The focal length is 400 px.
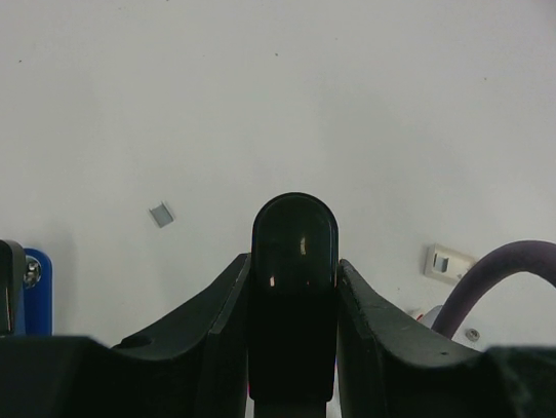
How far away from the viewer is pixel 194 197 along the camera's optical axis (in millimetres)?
363

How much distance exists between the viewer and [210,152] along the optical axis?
1.256 ft

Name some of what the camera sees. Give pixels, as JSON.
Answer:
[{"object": "purple cable", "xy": [531, 268]}]

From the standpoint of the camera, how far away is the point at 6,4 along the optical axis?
41.1 cm

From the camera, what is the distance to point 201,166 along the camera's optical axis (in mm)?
376

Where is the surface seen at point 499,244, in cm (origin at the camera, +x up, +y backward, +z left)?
(-3.6, -39.5, -22.3)

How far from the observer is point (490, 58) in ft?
1.639

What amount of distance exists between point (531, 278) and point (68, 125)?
467 mm

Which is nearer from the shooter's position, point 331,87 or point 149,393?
point 149,393

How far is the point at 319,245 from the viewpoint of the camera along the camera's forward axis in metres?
0.120

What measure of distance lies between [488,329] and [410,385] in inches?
14.47

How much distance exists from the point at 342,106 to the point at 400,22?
0.164 meters

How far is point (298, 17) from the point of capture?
47.0 centimetres

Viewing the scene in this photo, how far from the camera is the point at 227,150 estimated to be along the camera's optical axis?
387mm

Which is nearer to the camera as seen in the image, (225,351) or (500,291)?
(225,351)

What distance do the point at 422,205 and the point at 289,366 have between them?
1.033ft

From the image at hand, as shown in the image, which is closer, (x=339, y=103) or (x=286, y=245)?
(x=286, y=245)

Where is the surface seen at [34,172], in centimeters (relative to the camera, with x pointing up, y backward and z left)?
(3.2, -34.8, 20.9)
